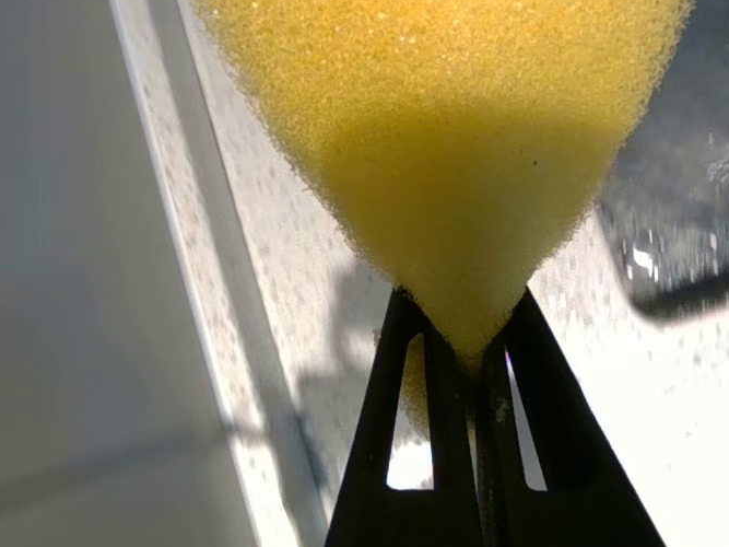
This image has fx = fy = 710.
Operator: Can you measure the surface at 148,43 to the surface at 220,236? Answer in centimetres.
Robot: 8.7 cm
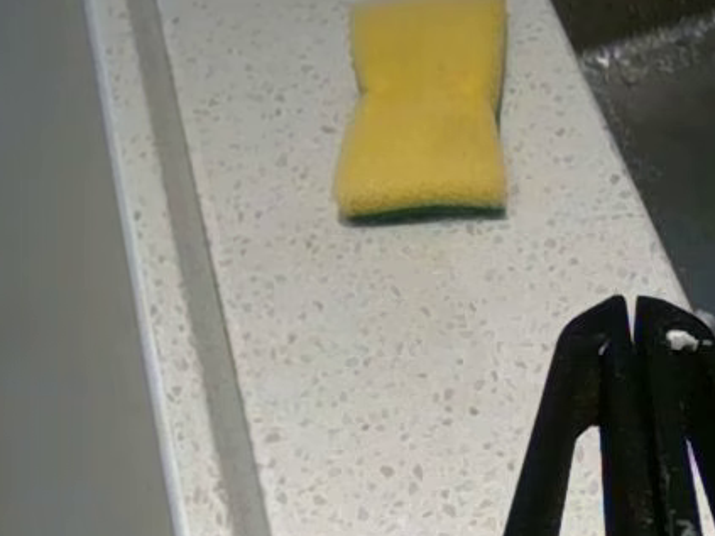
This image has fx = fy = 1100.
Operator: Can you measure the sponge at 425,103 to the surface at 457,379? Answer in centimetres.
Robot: 10.9 cm
